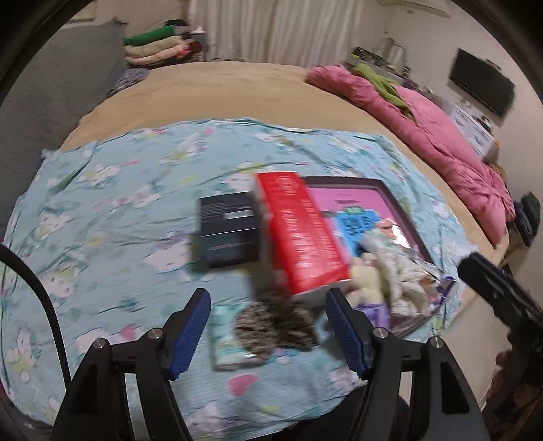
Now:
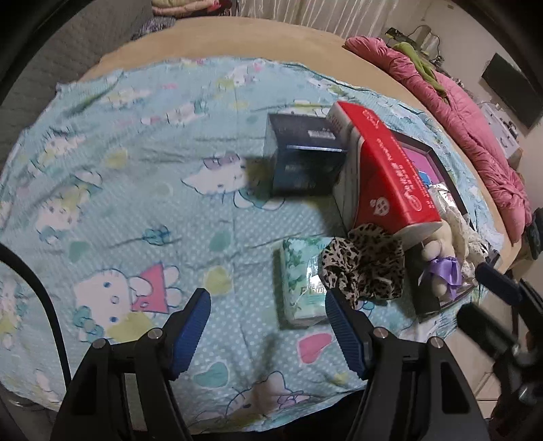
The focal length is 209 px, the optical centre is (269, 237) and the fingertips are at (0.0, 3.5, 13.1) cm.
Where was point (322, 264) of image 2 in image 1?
[235, 325]
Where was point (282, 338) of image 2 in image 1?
[215, 377]
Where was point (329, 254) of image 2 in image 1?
[240, 318]
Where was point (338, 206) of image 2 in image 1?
[264, 270]
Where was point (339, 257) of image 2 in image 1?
[249, 320]
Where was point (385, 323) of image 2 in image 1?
[309, 366]
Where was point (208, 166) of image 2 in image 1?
[161, 246]
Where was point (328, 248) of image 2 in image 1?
[242, 312]
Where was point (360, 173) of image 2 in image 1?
[269, 246]
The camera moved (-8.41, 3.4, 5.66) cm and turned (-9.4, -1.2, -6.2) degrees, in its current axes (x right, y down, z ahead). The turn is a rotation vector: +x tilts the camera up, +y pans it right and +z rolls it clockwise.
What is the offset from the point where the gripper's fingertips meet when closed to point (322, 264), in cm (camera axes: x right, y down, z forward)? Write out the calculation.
Match in image 1: (235, 325)
Lens distortion: small
With the camera's turn undone = (235, 325) rotated by (9.4, 1.2, 6.2) degrees = (234, 283)
Shift in x = 234 - 322 = -88 px
Pixels from centre = 234 - 269 = -35 px
Depth = (focal length * move right - pixels from centre * move ahead) / shift = (209 * (-8.41) - (-35) * 5.66) / (-88) = (-1757.69 - (-198.1)) / (-88) = -1559.59 / (-88) = 17.7 cm
Right of the camera = (x - centre x) * depth / focal length = (322 - 269) * 17.7 / 209 = 4.5 cm
Down from the camera = (y - centre y) * depth / focal length = (264 - 237) * 17.7 / 209 = 2.3 cm
Offset = (right, down, depth) - fingertips = (4.5, 2.3, 17.7) - (0.0, 3.5, 13.1) = (4.5, -1.2, 4.6) cm
Is that point where the fingertips would close? no
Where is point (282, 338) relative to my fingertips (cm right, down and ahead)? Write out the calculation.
Match in image 1: (215, 377)
Lens distortion: too large to triangulate
Estimated depth ≈ 16.5 cm
Right of the camera ≈ 1.1 cm
Down from the camera ≈ 8.7 cm
Offset = (right, down, depth) - fingertips = (1.1, 8.7, 16.5) - (0.0, 3.5, 13.1) = (1.1, 5.2, 3.4) cm
Is that point where the fingertips would close? no
